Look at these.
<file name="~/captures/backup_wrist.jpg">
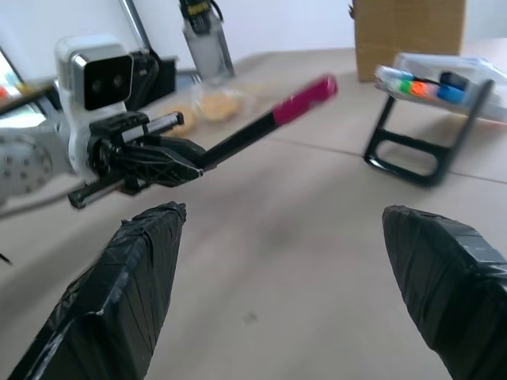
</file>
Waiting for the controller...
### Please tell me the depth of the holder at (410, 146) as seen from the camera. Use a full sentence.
The camera sees the holder at (410, 146) at a depth of 26 cm.

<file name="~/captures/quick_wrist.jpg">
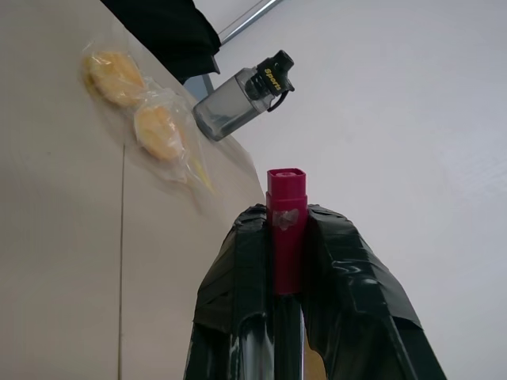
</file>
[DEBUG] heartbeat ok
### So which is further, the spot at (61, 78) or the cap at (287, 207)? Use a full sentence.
Comparing how far the spot at (61, 78) and the cap at (287, 207) are from the camera, the farther is the spot at (61, 78).

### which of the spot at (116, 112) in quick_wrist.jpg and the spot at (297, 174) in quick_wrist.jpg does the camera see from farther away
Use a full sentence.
Of the spot at (116, 112) in quick_wrist.jpg and the spot at (297, 174) in quick_wrist.jpg, the one with the larger depth is the spot at (116, 112) in quick_wrist.jpg.

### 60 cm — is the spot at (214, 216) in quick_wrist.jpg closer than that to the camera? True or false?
true

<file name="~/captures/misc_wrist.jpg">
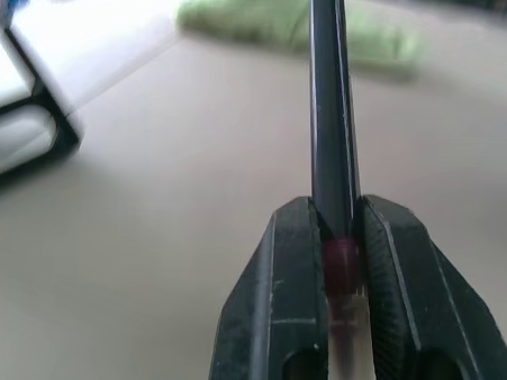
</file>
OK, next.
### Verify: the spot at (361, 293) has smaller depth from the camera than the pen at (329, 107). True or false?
true

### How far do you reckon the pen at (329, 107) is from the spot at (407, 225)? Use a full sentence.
The segment joining the pen at (329, 107) and the spot at (407, 225) has a length of 4 cm.

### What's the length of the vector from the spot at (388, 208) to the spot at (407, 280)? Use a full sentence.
Between the spot at (388, 208) and the spot at (407, 280), the distance is 2 cm.

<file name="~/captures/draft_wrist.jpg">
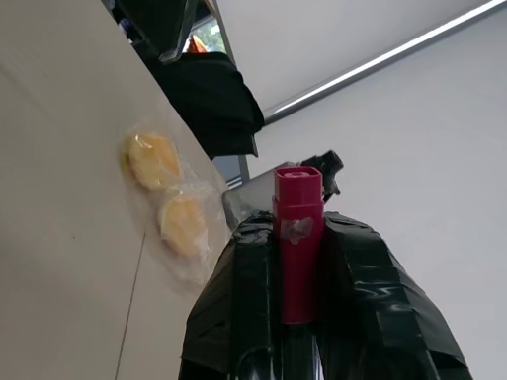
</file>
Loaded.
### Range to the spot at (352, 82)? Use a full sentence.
The estimated depth of the spot at (352, 82) from the camera is 117 cm.

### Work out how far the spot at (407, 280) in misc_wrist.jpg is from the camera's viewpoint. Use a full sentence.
In camera coordinates, the spot at (407, 280) in misc_wrist.jpg has a depth of 6 cm.

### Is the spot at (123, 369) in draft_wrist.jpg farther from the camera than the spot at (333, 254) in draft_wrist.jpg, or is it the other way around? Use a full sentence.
Depth comparison of the spot at (123, 369) in draft_wrist.jpg and the spot at (333, 254) in draft_wrist.jpg: the farther is the spot at (123, 369) in draft_wrist.jpg.

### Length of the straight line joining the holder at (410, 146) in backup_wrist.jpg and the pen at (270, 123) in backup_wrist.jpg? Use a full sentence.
The 3D distance between the holder at (410, 146) in backup_wrist.jpg and the pen at (270, 123) in backup_wrist.jpg comes to 14 cm.

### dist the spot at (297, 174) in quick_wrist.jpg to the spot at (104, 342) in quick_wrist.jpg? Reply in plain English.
Straight-line distance, the spot at (297, 174) in quick_wrist.jpg to the spot at (104, 342) in quick_wrist.jpg: 16 cm.

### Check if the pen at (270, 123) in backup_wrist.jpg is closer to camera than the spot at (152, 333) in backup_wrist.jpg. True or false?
false

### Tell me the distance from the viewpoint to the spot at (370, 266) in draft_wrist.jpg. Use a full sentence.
The distance between the camera and the spot at (370, 266) in draft_wrist.jpg comes out to 7 cm.

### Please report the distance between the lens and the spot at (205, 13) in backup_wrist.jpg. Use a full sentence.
The spot at (205, 13) in backup_wrist.jpg sits 61 cm from the camera.

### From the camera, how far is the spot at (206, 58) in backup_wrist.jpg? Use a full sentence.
The estimated depth of the spot at (206, 58) in backup_wrist.jpg from the camera is 65 cm.

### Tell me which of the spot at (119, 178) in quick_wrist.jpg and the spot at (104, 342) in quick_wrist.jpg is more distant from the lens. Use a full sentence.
In terms of distance to the camera, between the spot at (119, 178) in quick_wrist.jpg and the spot at (104, 342) in quick_wrist.jpg the larger belongs to the spot at (119, 178) in quick_wrist.jpg.

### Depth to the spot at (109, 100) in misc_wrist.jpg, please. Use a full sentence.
The spot at (109, 100) in misc_wrist.jpg has a depth from the camera of 28 cm.

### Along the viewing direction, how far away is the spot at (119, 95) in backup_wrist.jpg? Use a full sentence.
Relative to the camera, the spot at (119, 95) in backup_wrist.jpg sits at a depth of 25 cm.

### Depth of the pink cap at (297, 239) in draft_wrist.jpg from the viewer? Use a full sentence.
The pink cap at (297, 239) in draft_wrist.jpg has a depth from the camera of 8 cm.

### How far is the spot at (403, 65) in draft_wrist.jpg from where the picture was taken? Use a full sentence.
The photo places the spot at (403, 65) in draft_wrist.jpg at a depth of 112 cm.

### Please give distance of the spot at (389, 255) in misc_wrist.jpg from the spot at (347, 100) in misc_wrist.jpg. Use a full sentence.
The distance from the spot at (389, 255) in misc_wrist.jpg to the spot at (347, 100) in misc_wrist.jpg is 5 cm.

